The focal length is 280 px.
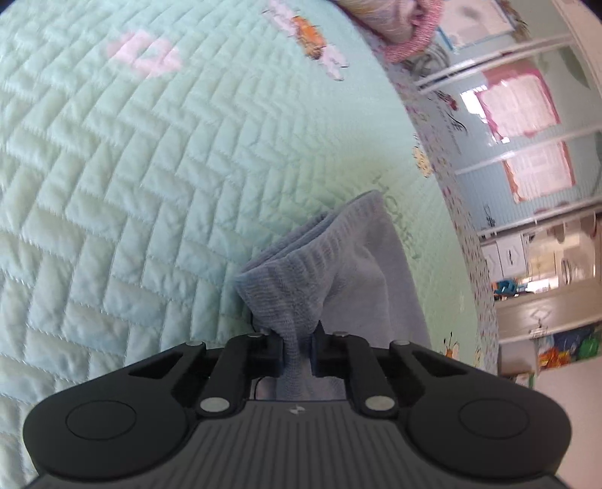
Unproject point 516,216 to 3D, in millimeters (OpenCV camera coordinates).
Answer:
(1732, -303, 1685)

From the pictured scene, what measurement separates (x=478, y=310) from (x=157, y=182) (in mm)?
998

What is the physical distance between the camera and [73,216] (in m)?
0.093

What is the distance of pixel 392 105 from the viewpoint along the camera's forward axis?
51.9cm

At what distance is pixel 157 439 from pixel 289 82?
0.294 meters

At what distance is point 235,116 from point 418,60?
2.122 metres

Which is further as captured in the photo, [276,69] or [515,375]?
[515,375]

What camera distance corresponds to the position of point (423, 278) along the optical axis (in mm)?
387

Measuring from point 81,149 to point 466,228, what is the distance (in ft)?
3.660

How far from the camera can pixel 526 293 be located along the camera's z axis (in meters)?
2.414

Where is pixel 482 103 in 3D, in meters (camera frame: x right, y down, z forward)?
(1.335, -1.082, 1.447)

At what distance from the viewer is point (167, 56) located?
0.143m

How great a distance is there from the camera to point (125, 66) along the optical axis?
118 mm

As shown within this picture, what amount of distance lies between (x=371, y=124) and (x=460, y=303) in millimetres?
445

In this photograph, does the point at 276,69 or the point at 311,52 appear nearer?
the point at 276,69

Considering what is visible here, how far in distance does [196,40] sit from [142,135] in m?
0.115

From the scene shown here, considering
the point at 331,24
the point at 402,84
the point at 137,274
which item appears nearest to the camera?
the point at 137,274

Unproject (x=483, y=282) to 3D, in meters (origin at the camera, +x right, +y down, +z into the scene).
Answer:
(0.833, 0.124, 1.039)

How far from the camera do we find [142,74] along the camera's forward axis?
0.418 ft

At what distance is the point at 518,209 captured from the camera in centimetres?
165.1

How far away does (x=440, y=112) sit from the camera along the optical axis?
166.7 cm

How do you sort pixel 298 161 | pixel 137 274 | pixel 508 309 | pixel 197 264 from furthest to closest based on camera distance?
pixel 508 309, pixel 298 161, pixel 197 264, pixel 137 274

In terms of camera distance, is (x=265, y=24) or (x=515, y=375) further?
(x=515, y=375)
